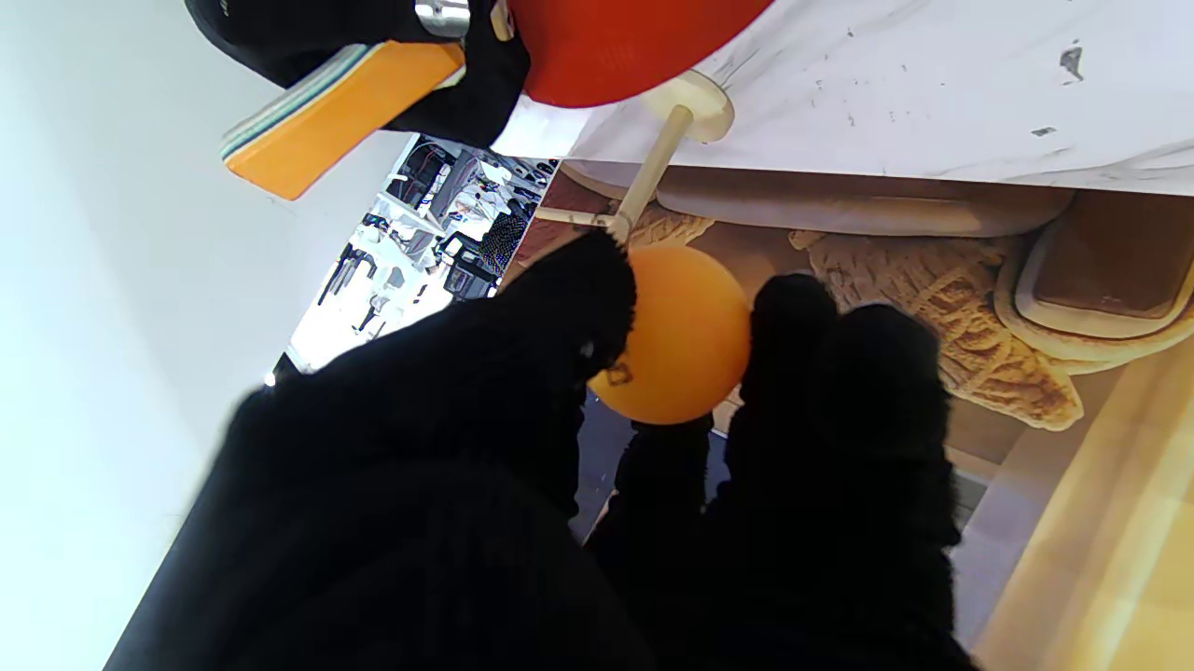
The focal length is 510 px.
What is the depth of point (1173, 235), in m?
0.374
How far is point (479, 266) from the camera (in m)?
3.764
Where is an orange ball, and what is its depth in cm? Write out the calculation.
Location: (677, 371)
Edges: (652, 423), (704, 254)
Apparent size = √((704 - 652)² + (423 - 254)²) = 177 px
Real size ≈ 3.9 cm
Distance = focal length × real size / apparent size = 510 × 3.9 / 177 = 11.2 cm
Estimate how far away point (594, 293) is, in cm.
8.5
